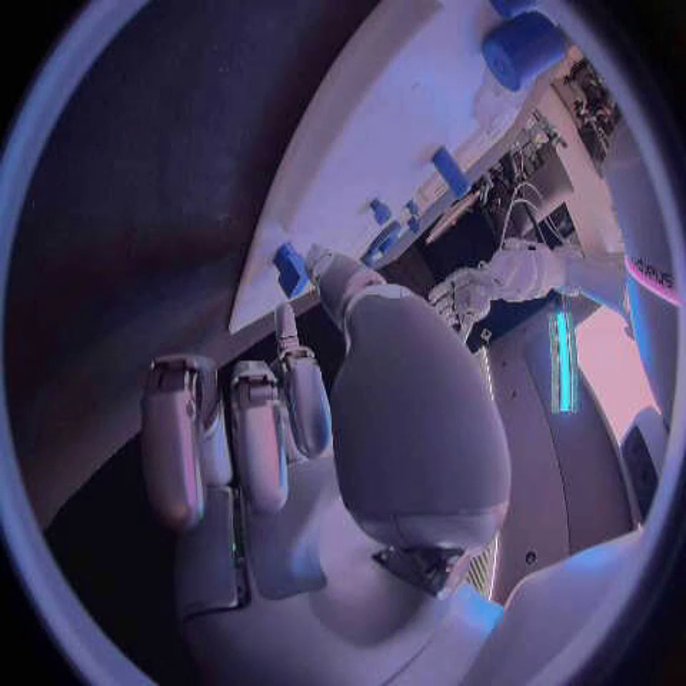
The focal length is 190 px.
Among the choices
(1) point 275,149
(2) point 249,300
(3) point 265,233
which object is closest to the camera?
(1) point 275,149

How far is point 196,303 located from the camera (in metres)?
0.101

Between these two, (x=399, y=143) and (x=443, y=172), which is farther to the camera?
(x=443, y=172)

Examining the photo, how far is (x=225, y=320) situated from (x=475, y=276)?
44.6cm

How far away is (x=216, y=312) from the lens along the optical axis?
0.127 meters

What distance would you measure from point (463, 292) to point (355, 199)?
360 mm

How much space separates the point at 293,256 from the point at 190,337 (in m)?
0.092

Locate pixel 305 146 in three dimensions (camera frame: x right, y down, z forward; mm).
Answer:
(-13, -62, 61)

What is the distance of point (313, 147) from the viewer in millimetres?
61

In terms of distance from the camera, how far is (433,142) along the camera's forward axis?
9.8 centimetres

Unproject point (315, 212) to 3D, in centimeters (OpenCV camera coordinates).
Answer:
(-1.2, -5.6, 9.4)

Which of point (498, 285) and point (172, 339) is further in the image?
point (498, 285)

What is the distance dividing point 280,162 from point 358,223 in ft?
0.329

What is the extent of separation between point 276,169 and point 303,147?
0.061 feet

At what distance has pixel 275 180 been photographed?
7.3cm

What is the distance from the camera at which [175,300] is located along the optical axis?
3.25 inches

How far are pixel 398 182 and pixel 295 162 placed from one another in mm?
102

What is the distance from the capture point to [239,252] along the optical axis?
0.100 metres

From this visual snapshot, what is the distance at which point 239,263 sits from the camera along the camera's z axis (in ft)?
0.352

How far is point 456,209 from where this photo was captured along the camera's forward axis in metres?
1.271

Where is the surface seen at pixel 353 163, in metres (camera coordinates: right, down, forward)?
(0.008, -0.068, 0.077)

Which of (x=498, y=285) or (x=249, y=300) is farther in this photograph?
(x=498, y=285)

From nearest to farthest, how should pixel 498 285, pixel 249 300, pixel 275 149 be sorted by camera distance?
pixel 275 149
pixel 249 300
pixel 498 285
